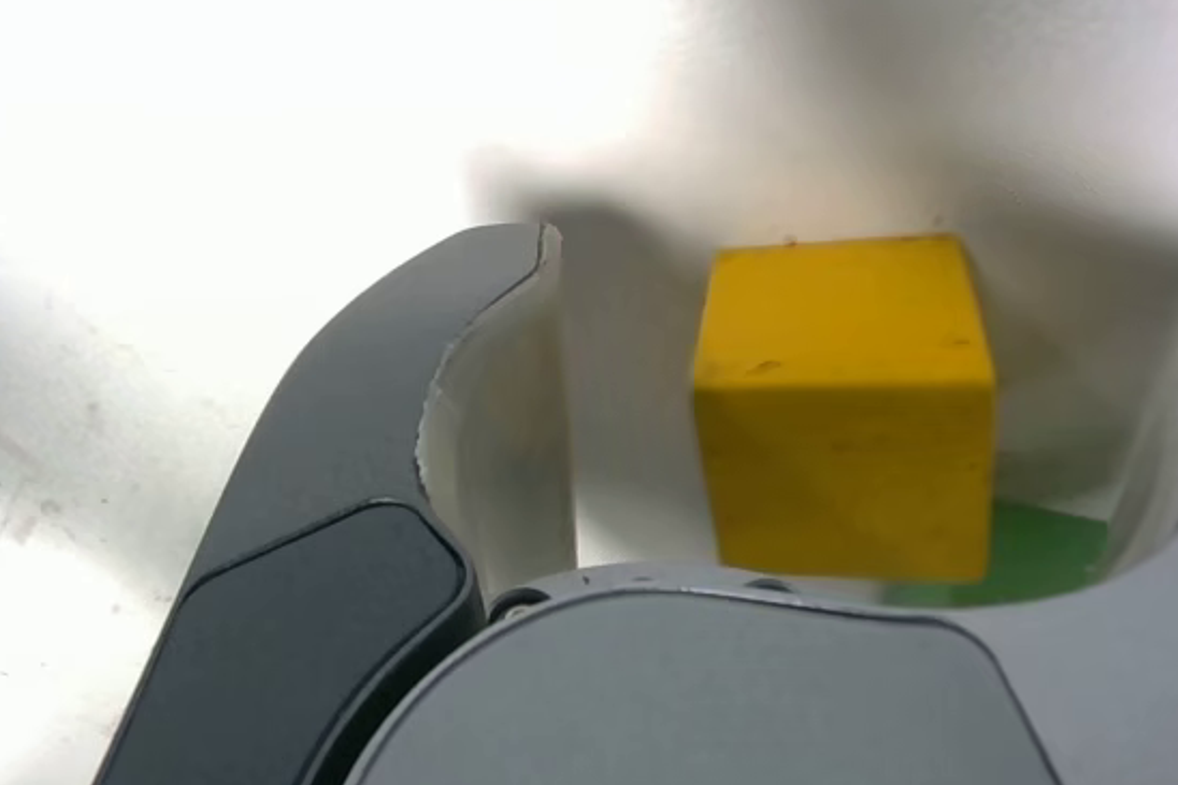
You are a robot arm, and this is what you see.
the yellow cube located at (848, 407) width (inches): 1.6
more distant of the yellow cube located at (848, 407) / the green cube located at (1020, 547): green cube
